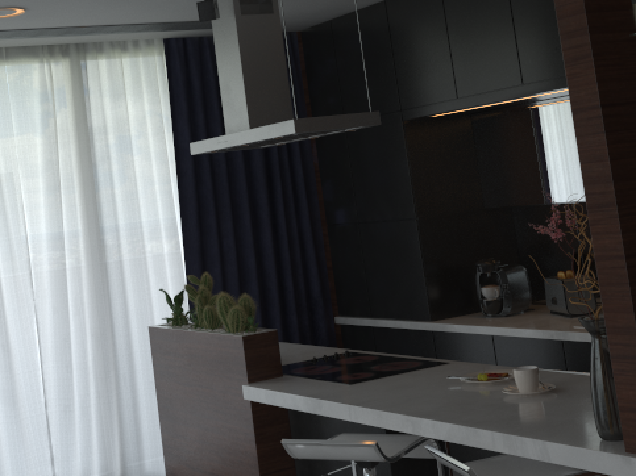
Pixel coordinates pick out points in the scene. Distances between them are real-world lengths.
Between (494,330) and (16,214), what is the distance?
8.63ft

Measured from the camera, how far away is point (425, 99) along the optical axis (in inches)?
247

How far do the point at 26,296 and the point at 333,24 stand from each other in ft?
7.88

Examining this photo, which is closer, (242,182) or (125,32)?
(125,32)

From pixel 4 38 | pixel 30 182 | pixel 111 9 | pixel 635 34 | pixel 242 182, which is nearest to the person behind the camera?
pixel 635 34

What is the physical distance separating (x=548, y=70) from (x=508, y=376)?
5.29 feet

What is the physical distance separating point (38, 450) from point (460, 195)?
2723mm

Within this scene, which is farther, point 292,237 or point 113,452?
point 292,237

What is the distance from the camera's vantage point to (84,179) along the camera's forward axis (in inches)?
260

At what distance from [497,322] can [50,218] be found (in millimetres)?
2484

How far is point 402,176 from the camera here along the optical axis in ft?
21.5

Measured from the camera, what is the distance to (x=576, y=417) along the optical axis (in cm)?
379

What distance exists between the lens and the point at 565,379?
4.44 metres

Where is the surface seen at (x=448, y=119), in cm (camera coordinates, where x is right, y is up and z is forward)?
(73, 68, 666)

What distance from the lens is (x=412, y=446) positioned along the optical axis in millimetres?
4206

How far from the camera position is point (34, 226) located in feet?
21.1

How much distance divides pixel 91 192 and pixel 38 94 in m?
0.64

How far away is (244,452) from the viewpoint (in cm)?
525

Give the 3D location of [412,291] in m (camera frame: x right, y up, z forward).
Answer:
(0.52, -0.29, 6.64)

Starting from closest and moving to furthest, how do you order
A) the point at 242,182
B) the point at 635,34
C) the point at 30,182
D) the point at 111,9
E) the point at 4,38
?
1. the point at 635,34
2. the point at 111,9
3. the point at 4,38
4. the point at 30,182
5. the point at 242,182

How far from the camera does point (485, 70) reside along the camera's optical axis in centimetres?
585

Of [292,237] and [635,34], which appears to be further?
[292,237]

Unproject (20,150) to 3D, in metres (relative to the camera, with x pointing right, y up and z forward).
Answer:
(-1.67, 0.48, 6.41)
